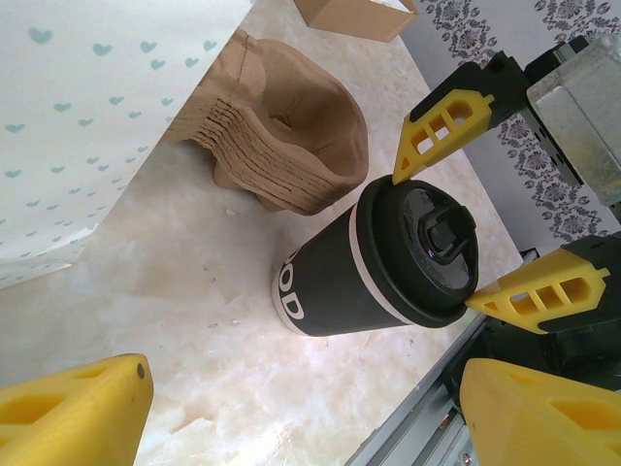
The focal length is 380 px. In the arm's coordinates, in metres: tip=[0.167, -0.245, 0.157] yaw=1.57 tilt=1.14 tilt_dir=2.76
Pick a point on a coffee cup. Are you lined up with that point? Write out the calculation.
Coffee cup: at (324, 277)
Spot straight below the gripper: (124, 419)
Offset right in the image: about 0.073 m
Offset up in the image: about 0.076 m
Image right, in the arm's axes = (cos(yaw), sin(yaw)) = (cos(1.57), sin(1.57)) = (0.001, 1.000)
Image up, in the arm's axes = (-sin(yaw), cos(yaw)) = (-1.000, 0.001)
Move = offset right * image right + offset up * image up = 0.073 * (0.001, 1.000) + 0.076 * (-1.000, 0.001) = (-0.076, 0.073) m
Target = tip + move = (0.167, -0.245) + (-0.076, 0.073) = (0.091, -0.172) m
Length of the move = sqrt((-0.076)^2 + 0.073^2) = 0.105 m
Lined up (within 0.02 m)? 0.105 >= 0.02, so no
